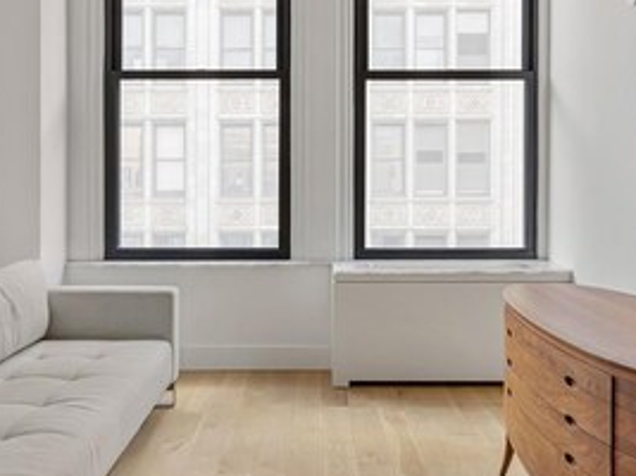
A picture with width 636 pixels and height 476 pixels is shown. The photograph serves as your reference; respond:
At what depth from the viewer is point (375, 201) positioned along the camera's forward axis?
4.71 meters

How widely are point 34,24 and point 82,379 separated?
77.5 inches

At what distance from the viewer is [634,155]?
336 centimetres

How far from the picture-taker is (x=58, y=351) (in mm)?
3443

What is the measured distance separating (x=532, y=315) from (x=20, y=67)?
2.87 m

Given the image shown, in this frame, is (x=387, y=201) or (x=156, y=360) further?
(x=387, y=201)

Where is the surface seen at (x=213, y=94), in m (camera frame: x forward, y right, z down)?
(4.63, -0.63, -0.87)

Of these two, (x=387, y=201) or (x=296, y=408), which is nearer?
(x=296, y=408)

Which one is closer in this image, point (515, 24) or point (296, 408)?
point (296, 408)

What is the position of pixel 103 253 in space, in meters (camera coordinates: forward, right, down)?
(4.62, -1.25, 0.08)

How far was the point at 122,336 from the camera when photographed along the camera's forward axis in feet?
12.3

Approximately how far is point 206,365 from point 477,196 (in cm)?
189

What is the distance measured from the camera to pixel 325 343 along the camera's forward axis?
15.1 feet

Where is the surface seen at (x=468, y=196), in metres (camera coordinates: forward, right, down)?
(4.69, 0.91, -0.26)

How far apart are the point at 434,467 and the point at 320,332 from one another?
154 cm

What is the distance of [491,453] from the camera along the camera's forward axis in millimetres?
3340

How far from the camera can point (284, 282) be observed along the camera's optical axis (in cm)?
458

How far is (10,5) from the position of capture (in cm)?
397

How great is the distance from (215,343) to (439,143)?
5.83 feet

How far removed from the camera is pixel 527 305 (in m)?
2.76

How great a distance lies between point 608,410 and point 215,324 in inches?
113
